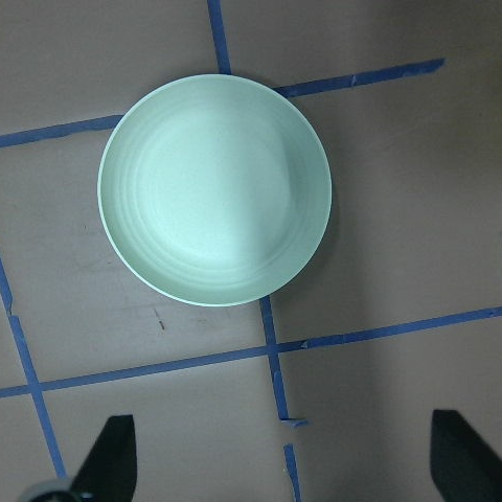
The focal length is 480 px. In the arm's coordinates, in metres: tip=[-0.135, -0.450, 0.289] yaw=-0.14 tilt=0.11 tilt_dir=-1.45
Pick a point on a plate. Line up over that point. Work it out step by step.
Plate: pixel (214, 190)
Going straight down, the gripper lands at: (248, 244)
Gap right in the picture ≈ -0.029 m
Gap up in the picture ≈ 0.050 m
Picture right, in the arm's axes = (cos(yaw), sin(yaw)) = (cos(-0.14), sin(-0.14)) = (0.990, -0.140)
Picture up, in the arm's axes = (-sin(yaw), cos(yaw)) = (0.140, 0.990)
Move = gap right · picture right + gap up · picture up = -0.029 · (0.990, -0.140) + 0.050 · (0.140, 0.990) = (-0.022, 0.054) m
Goal = tip + move = (-0.135, -0.450) + (-0.022, 0.054) = (-0.157, -0.396) m
Distance to move = √((-0.022)² + 0.054²) = 0.058 m
Lined up before moving (within 0.02 m)? 0.058 ≥ 0.02, so no
